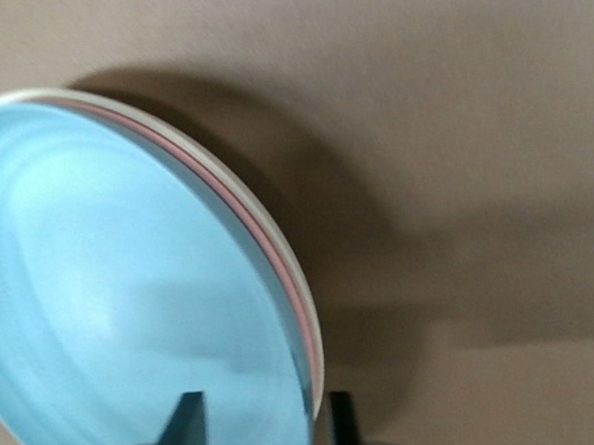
What vertical offset, in the gripper frame, lies between the beige plate at (270,232) and the gripper's approach axis?
6.0 cm up

My fingers vs the beige plate at (270,232): how far apart, left to right?
0.2 cm right

Give me the range from the camera to the beige plate at (270,232).
roughly 15.6 cm

